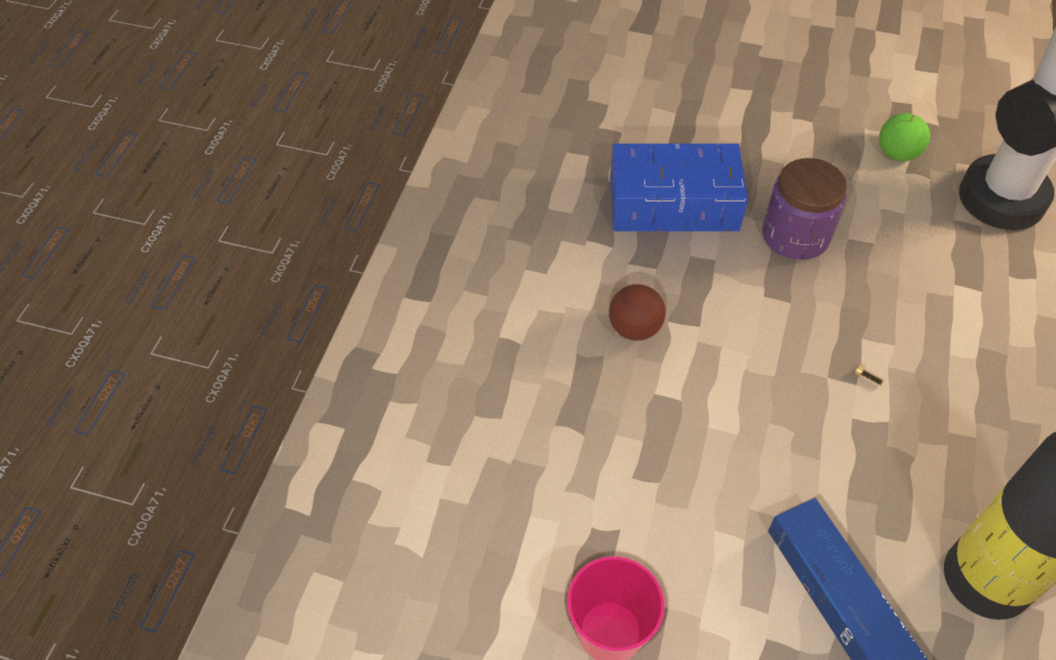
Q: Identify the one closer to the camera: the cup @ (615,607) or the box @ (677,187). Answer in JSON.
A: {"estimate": "cup"}
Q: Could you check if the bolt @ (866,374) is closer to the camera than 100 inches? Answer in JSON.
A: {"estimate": true}
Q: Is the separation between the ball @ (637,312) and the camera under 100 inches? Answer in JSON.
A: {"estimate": true}
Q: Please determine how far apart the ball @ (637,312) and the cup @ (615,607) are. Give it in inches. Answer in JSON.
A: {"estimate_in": 13.1}
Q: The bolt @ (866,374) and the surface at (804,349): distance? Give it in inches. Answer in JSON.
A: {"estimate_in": 3.0}
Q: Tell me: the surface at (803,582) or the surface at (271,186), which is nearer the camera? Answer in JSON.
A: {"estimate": "surface at (803,582)"}
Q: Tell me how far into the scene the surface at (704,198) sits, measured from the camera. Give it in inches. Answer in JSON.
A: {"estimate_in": 48.5}
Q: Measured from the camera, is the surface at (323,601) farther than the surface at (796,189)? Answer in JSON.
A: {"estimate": false}
